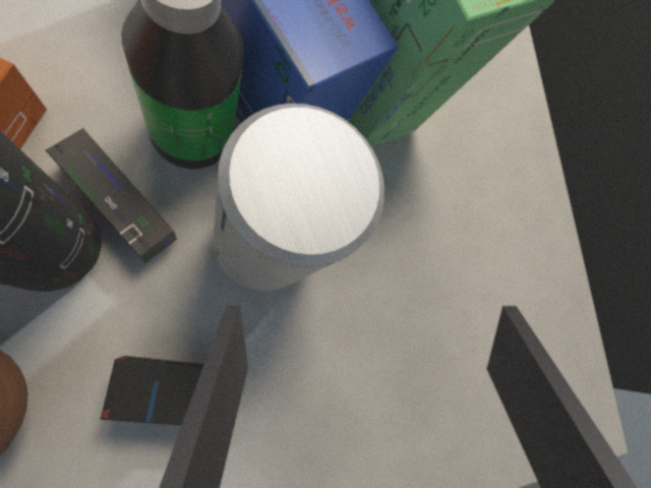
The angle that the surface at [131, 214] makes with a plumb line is 90 degrees.
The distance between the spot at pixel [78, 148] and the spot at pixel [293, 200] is 6 in.
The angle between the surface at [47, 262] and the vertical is 0 degrees.
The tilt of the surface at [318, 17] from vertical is 90 degrees.
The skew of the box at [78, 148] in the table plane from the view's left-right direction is 47 degrees.
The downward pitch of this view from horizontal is 70 degrees.
